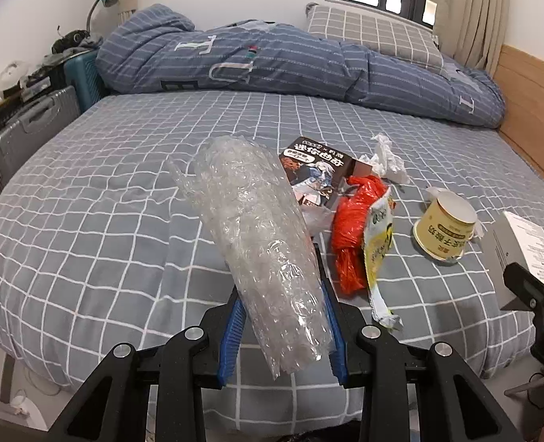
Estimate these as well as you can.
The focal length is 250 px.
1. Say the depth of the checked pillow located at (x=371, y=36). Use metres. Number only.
0.74
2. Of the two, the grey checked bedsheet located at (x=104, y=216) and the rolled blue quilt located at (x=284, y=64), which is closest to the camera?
grey checked bedsheet
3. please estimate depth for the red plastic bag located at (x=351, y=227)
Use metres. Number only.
0.24
